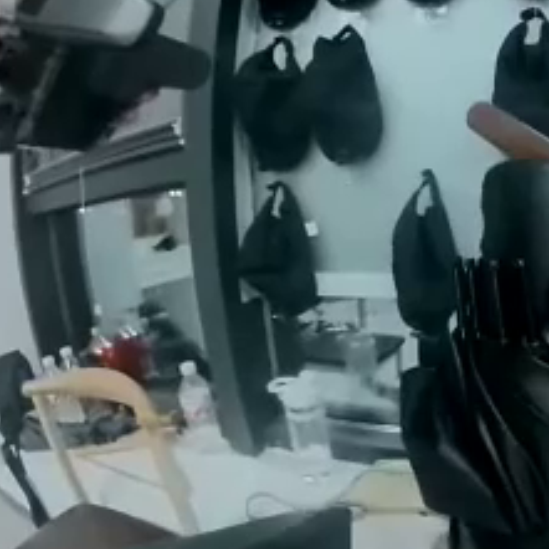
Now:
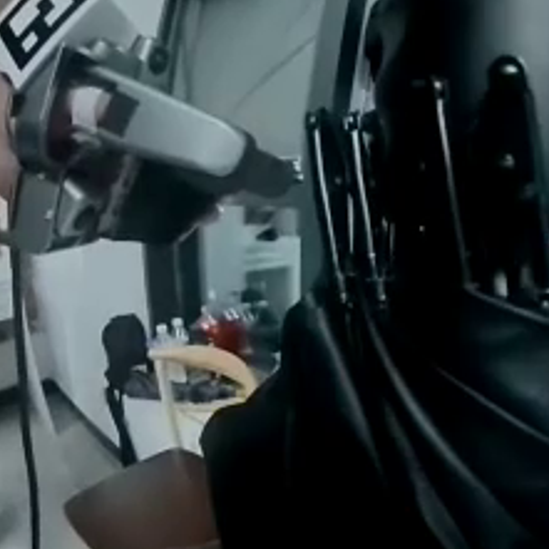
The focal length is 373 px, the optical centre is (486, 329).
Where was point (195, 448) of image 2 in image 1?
[103, 499]
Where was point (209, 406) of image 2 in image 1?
[116, 445]
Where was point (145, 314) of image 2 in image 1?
[31, 348]
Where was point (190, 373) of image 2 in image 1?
[88, 409]
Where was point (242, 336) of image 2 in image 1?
[143, 355]
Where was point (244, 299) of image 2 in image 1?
[142, 313]
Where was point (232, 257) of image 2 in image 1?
[124, 273]
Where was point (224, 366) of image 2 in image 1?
[118, 391]
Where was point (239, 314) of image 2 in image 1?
[137, 331]
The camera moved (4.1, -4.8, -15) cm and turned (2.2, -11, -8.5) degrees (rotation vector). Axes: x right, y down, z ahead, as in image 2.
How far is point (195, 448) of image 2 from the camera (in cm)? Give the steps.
Match in image 1: (103, 499)
Lens distortion: too large to triangulate
Depth by eye ~ 82.2 cm
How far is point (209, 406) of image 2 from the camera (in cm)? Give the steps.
Match in image 1: (116, 445)
Lens distortion: too large to triangulate
Depth by eye ~ 98.4 cm
